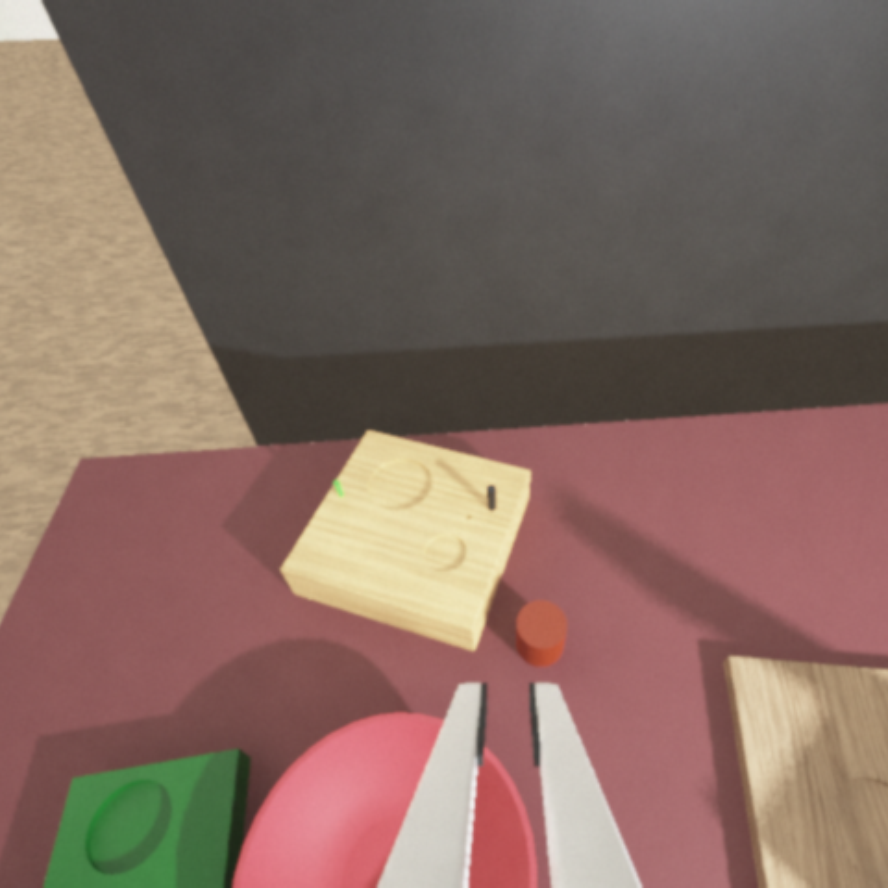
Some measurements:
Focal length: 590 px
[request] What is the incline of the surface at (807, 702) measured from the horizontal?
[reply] 0 degrees
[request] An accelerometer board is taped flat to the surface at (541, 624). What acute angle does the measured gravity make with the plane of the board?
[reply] 90 degrees
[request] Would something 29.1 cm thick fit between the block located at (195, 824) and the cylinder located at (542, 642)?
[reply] No
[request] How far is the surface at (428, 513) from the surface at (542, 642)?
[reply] 12.4 cm
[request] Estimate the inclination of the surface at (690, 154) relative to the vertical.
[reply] 0 degrees
